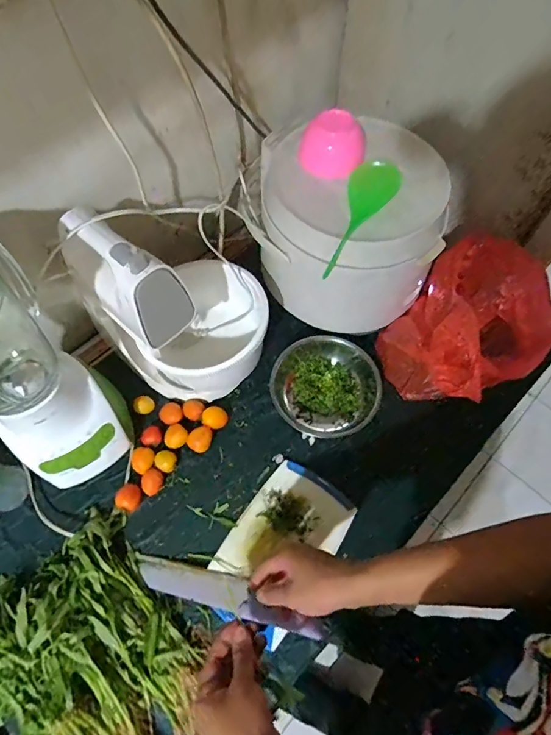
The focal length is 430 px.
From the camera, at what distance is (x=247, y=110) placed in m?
0.759

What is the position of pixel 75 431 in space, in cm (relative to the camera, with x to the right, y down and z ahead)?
(-29.3, 9.3, 63.7)

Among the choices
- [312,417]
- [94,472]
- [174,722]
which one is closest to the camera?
[174,722]

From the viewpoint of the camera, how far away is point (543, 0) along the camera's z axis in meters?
0.588

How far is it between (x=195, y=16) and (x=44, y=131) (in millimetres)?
259

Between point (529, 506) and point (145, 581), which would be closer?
point (145, 581)

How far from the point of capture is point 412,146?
67.4 cm

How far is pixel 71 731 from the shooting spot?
53.2 cm

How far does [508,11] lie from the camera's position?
2.085 ft

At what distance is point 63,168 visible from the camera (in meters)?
0.644

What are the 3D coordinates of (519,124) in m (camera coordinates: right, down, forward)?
(0.419, -0.418, 0.747)

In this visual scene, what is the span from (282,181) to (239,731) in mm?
658

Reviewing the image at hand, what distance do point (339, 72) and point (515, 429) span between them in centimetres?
126.7

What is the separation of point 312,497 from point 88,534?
33.6 centimetres

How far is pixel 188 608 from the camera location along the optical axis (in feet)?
2.044

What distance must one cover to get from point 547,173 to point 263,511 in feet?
2.453

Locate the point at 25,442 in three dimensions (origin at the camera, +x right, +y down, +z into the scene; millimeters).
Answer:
(-351, 106, 610)

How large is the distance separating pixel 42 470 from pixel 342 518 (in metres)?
0.455

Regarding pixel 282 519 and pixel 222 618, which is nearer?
pixel 222 618

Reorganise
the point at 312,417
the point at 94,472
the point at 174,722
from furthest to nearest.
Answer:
the point at 312,417, the point at 94,472, the point at 174,722

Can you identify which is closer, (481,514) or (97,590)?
(97,590)

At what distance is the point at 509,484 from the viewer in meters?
1.466

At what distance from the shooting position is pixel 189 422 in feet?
2.482
